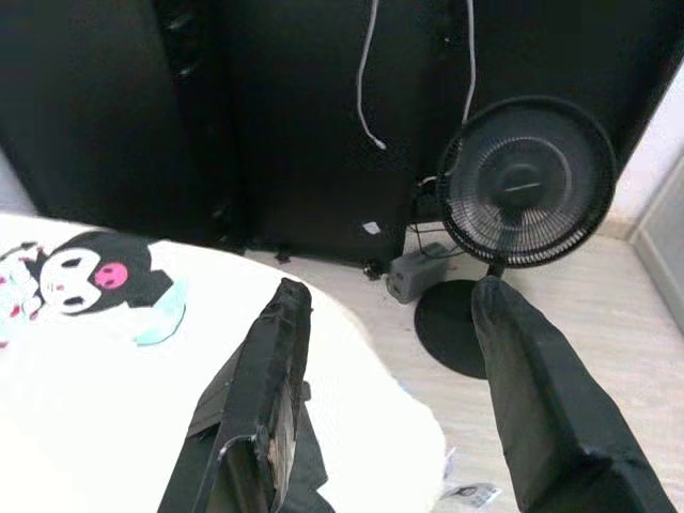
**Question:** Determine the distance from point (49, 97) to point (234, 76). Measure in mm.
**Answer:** About 365mm.

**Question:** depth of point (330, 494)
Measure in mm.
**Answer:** It's roughly 356mm from the lens.

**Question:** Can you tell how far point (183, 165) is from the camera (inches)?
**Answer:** Around 36in.

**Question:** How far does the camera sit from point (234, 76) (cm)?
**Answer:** The camera is 95cm from point (234, 76).

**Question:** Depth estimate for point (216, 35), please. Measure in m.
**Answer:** I'd say 0.89m.

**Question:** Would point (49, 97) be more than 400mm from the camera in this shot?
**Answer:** Yes

